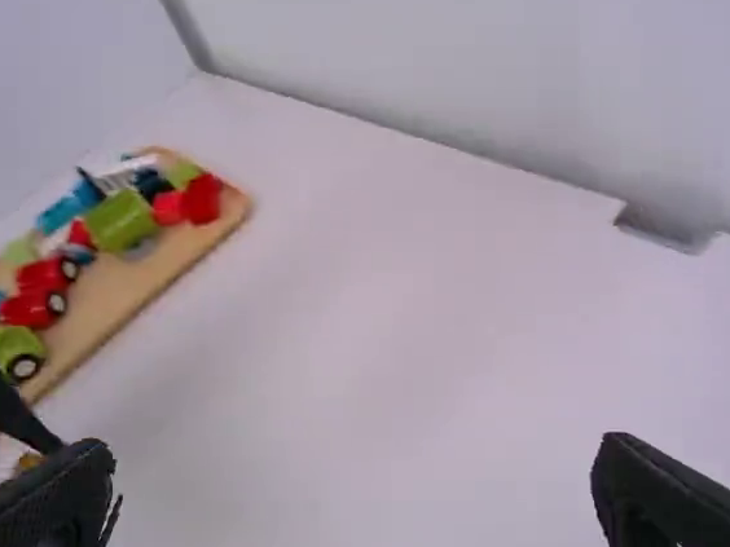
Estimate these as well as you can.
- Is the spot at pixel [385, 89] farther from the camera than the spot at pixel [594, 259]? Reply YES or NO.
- YES
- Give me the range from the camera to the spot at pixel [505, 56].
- about 44.5 cm
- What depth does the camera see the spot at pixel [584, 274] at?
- about 39.3 cm
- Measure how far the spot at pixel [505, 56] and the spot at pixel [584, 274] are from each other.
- about 20.3 cm
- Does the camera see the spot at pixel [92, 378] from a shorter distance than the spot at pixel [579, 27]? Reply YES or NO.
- NO
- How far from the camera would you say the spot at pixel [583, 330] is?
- about 36.4 cm
